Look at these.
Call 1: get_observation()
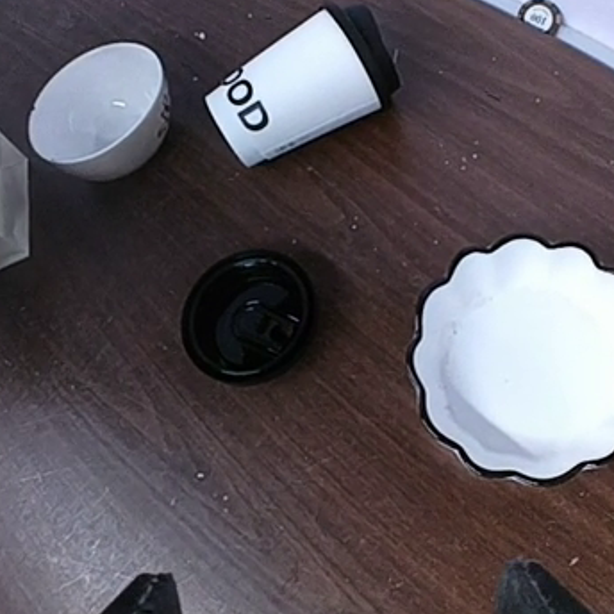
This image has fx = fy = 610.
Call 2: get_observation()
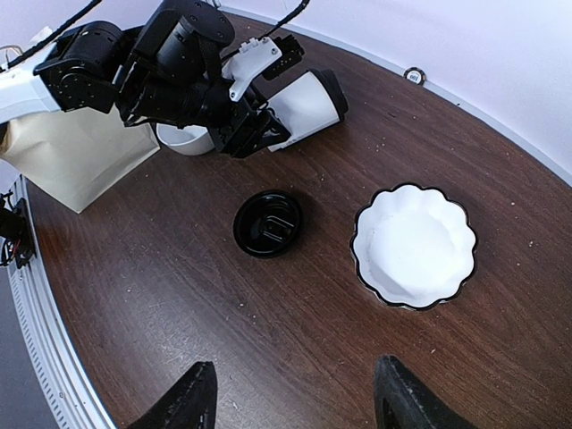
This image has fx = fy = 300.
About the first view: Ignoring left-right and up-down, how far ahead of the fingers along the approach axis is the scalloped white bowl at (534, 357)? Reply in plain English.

The remaining forward travel before the fingers are even with the scalloped white bowl at (534, 357) is 23.2 centimetres.

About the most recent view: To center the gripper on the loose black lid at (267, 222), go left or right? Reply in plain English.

The loose black lid at (267, 222) is positioned to the gripper's left.

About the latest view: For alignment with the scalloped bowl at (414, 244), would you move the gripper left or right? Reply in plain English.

For alignment with the scalloped bowl at (414, 244), the direction of travel is right.

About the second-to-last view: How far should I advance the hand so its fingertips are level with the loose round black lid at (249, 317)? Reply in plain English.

For the fingertips to be even with the loose round black lid at (249, 317), the arm must advance 28.1 centimetres.

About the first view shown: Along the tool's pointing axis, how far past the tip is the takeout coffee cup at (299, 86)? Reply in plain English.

The forward offset of the takeout coffee cup at (299, 86) from the gripper's fingertips along the tool axis is 33.7 centimetres.

